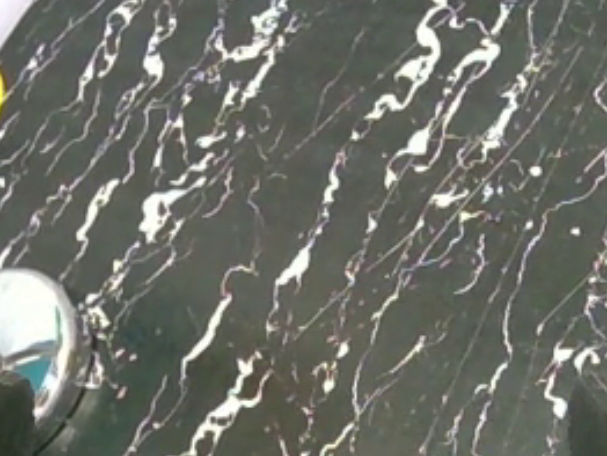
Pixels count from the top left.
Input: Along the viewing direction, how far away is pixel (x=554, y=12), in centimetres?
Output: 58.4
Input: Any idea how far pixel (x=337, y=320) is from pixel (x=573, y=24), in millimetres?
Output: 240
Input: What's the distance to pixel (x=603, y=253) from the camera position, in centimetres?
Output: 48.5
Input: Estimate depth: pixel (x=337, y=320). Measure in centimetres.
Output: 53.1
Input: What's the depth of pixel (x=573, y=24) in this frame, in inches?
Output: 22.6
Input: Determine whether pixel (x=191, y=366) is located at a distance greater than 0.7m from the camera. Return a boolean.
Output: False
